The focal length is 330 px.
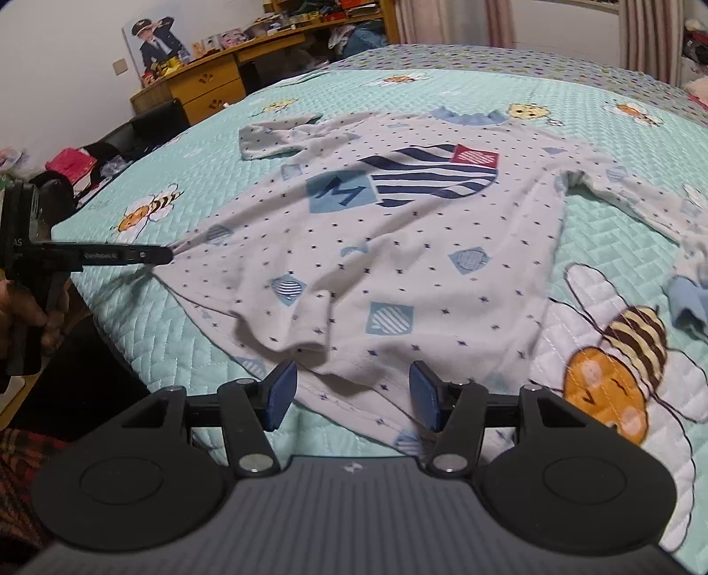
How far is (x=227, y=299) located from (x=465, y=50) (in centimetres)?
145.2

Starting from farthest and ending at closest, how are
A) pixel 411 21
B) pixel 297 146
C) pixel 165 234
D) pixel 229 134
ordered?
pixel 411 21 → pixel 229 134 → pixel 297 146 → pixel 165 234

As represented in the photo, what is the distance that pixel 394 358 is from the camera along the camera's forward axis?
183mm

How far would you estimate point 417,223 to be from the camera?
264mm

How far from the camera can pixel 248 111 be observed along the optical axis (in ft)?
2.510

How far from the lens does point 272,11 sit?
190.9cm

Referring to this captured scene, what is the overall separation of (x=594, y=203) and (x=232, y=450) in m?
0.336

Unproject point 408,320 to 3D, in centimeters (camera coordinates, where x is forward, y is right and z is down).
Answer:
(20.0, 3.3, 1.9)

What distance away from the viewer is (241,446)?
6.0 cm

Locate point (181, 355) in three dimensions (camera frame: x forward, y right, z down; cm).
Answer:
(22.1, -13.0, 5.1)

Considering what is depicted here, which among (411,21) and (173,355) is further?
(411,21)

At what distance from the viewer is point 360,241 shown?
0.862 feet

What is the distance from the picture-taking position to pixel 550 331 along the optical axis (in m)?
0.173

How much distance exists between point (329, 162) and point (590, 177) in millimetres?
297

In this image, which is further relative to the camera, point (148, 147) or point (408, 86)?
point (148, 147)

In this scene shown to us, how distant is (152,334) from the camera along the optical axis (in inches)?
9.60

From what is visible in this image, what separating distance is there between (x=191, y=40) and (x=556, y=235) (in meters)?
2.385

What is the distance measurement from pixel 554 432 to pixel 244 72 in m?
2.176

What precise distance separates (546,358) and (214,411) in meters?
0.168

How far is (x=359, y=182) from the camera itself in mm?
329

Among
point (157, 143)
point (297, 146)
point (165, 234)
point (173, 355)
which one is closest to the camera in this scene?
point (173, 355)

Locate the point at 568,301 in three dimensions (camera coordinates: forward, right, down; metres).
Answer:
(0.182, 0.139, 0.009)
